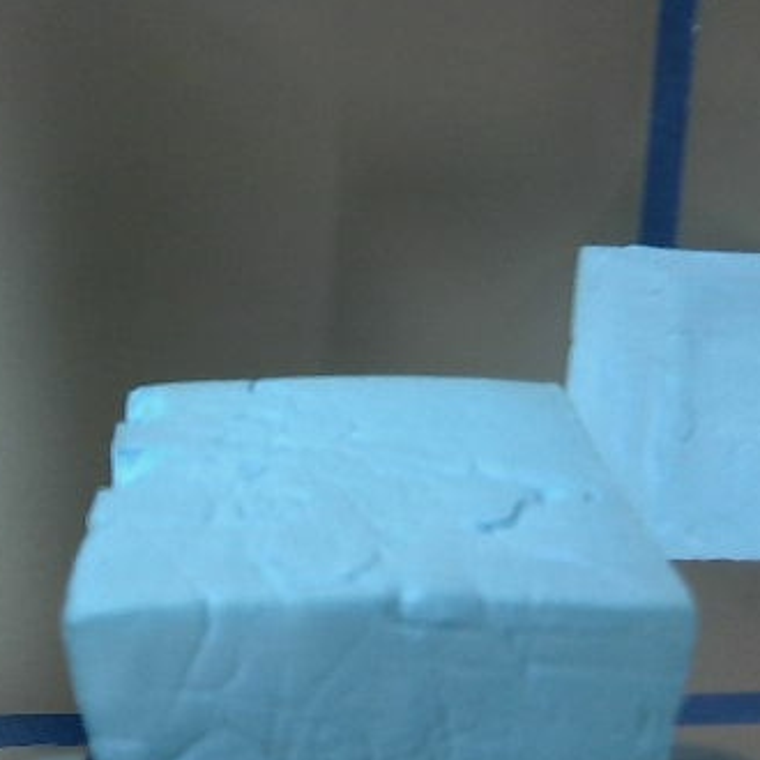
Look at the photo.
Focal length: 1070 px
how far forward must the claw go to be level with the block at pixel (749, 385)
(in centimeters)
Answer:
6.7 cm ahead.
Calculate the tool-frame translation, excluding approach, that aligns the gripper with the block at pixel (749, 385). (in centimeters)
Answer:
Aligning the claw with the block at pixel (749, 385) in gripper coordinates takes 8.7 cm right and 3.4 cm up.
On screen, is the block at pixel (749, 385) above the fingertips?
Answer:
Yes.
